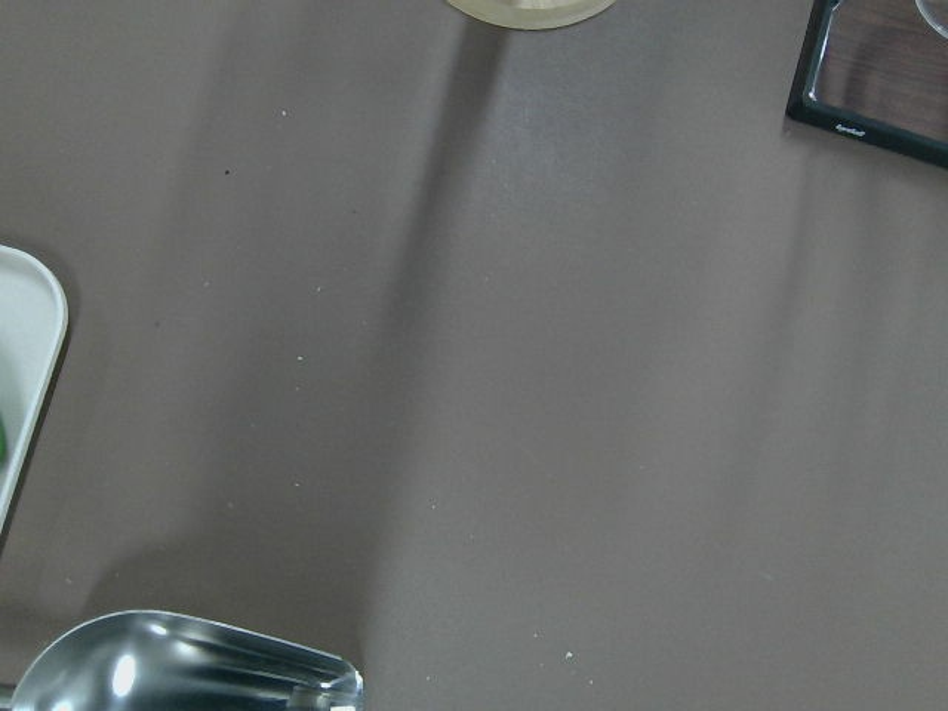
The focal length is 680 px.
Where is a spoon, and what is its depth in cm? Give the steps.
Location: (137, 659)
Edge pixels: (34, 660), (344, 660)
Span in pixels = 344 − 34 = 310 px
Actual span ≈ 13.0 cm
Distance = focal length × actual span ÷ span in pixels = 680 × 13.0 ÷ 310 = 28.5 cm
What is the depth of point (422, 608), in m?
0.345
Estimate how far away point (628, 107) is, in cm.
37.4
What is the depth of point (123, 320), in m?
0.351
